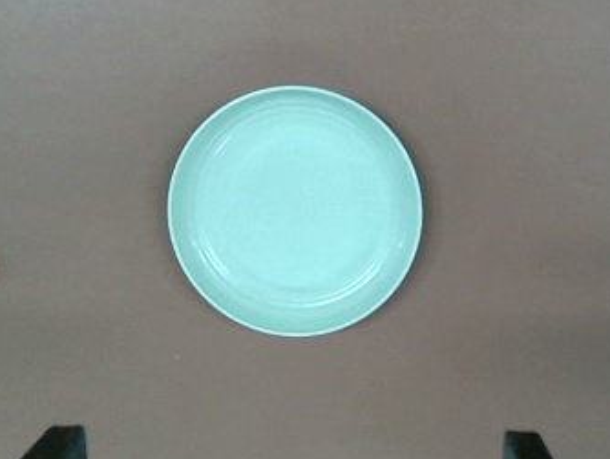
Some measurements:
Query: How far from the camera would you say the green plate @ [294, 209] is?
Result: Approximately 57.3 centimetres.
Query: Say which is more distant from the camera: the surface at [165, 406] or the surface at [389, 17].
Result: The surface at [165, 406].
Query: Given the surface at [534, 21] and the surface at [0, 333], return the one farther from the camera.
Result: The surface at [0, 333].
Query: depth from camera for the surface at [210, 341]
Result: Approximately 61.0 centimetres.
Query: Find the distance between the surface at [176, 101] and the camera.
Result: Approximately 56.7 centimetres.
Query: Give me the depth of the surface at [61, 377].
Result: Approximately 63.2 centimetres.
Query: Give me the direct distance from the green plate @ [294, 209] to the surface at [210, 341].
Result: Approximately 13.6 centimetres.
